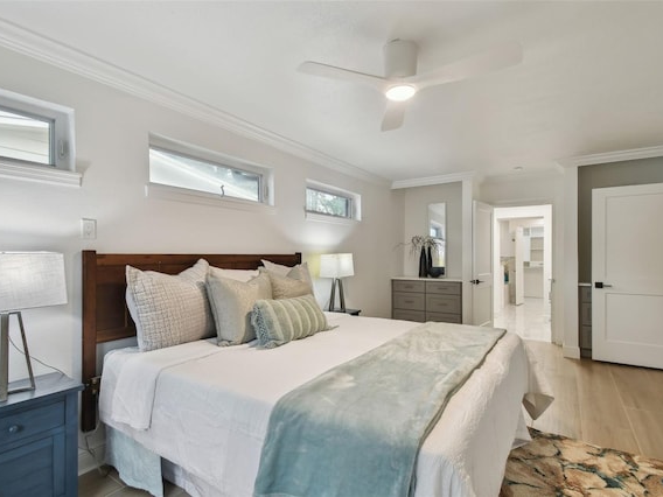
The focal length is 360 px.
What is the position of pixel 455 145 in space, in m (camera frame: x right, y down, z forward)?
(1.28, -1.06, 3.63)

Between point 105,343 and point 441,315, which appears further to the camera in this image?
point 441,315

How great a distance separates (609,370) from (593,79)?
3068mm

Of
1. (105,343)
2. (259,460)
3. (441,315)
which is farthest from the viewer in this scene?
(441,315)

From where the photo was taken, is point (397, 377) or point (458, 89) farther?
point (458, 89)

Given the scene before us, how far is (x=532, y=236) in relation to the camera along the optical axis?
33.3ft

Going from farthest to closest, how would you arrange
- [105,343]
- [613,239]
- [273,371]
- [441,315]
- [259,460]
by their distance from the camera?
1. [441,315]
2. [613,239]
3. [105,343]
4. [273,371]
5. [259,460]

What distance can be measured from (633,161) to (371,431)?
15.2 ft

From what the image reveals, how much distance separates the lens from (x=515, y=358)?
2.03m

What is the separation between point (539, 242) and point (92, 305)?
10.9 meters

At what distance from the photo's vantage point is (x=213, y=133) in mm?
2848

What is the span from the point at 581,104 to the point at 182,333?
3.21m

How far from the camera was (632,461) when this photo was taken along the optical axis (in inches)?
82.8

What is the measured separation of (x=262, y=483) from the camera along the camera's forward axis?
1.23 m

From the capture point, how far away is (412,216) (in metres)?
5.69

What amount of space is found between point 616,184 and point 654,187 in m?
0.41

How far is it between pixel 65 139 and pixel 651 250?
17.2ft

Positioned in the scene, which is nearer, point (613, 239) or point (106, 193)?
point (106, 193)

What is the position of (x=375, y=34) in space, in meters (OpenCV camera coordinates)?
(0.22, -1.08, 1.80)

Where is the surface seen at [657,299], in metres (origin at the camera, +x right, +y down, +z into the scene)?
(3.46, 0.54, 3.69)

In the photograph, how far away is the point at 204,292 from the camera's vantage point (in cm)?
231

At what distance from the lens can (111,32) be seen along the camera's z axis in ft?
6.03

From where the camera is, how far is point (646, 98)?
2511 mm
